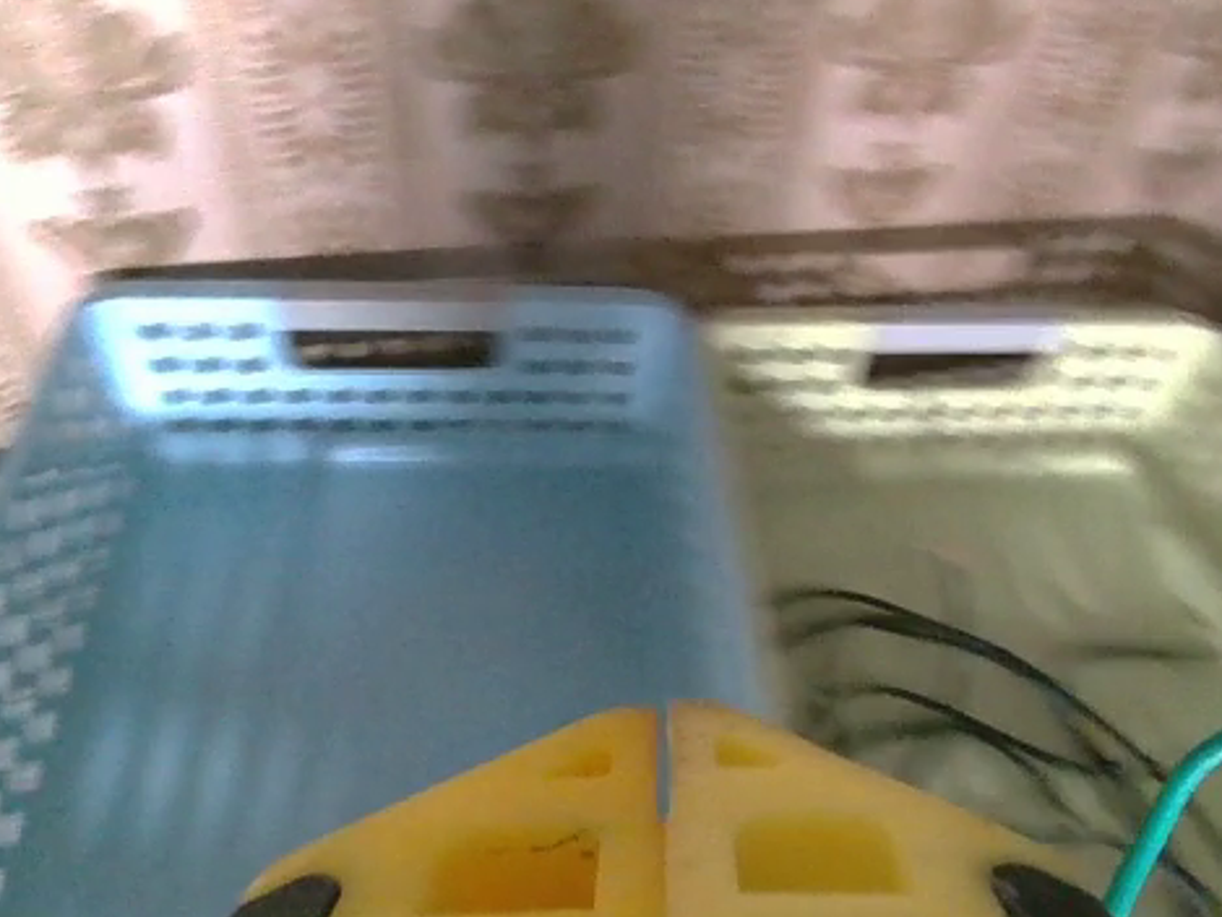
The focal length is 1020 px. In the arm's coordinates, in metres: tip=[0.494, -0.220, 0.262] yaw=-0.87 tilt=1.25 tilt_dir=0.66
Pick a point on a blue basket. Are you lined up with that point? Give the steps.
Blue basket: pixel (319, 543)
Where the gripper would land, going straight down: below the image
Gap right in the image ≈ -0.101 m
Gap up in the image ≈ 0.184 m
Image right, in the arm's axes = (cos(yaw), sin(yaw)) = (cos(-0.87), sin(-0.87)) = (0.645, -0.764)
Image up, in the arm's axes = (-sin(yaw), cos(yaw)) = (0.764, 0.645)
Move = gap right × image right + gap up × image up = -0.101 × (0.645, -0.764) + 0.184 × (0.764, 0.645) = (0.075, 0.196) m
Target = tip + move = (0.494, -0.220) + (0.075, 0.196) = (0.569, -0.024) m
Distance to move = √(0.075² + 0.196²) = 0.210 m
Lined up (within 0.02 m)? 0.210 ≥ 0.02, so no
